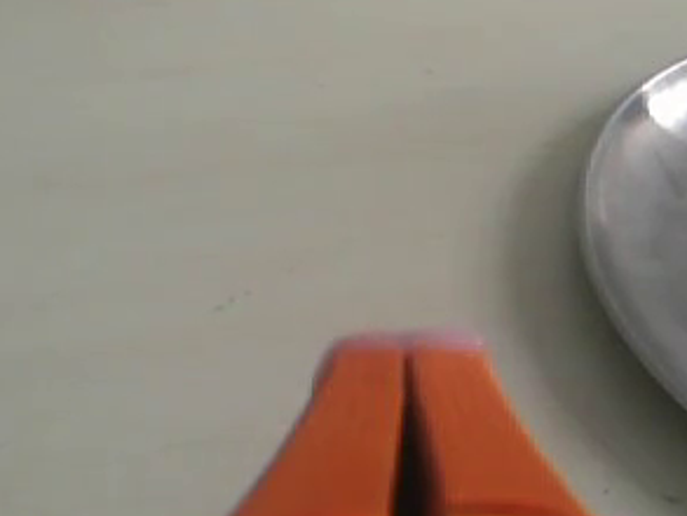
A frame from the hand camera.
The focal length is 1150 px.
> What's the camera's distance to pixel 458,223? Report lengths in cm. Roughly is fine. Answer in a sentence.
Pixel 458,223 sits about 41 cm away.
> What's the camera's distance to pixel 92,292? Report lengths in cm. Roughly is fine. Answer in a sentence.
Pixel 92,292 sits about 39 cm away.
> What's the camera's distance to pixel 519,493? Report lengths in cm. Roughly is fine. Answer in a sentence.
Pixel 519,493 sits about 9 cm away.
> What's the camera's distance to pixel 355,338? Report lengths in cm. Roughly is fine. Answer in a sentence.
Pixel 355,338 sits about 37 cm away.
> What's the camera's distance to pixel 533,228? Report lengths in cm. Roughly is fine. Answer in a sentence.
Pixel 533,228 sits about 40 cm away.
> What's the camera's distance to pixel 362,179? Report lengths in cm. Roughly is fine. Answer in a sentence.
Pixel 362,179 sits about 43 cm away.
